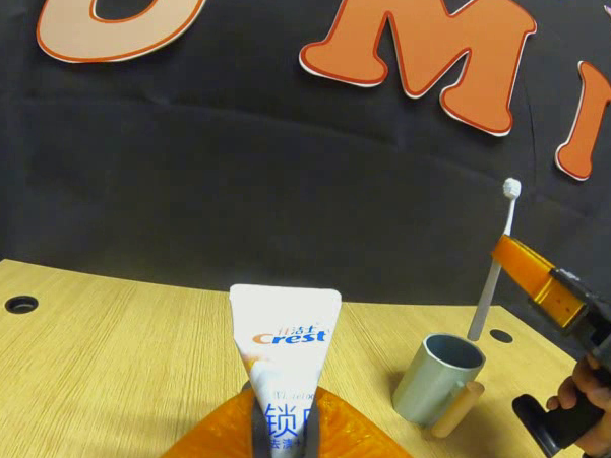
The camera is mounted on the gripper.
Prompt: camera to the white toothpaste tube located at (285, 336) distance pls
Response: 117 mm

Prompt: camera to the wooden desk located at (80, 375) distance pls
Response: 266 mm

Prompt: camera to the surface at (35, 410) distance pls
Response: 189 mm

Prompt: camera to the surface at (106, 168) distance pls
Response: 398 mm

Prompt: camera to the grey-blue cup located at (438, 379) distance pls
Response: 296 mm

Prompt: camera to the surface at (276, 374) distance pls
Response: 107 mm

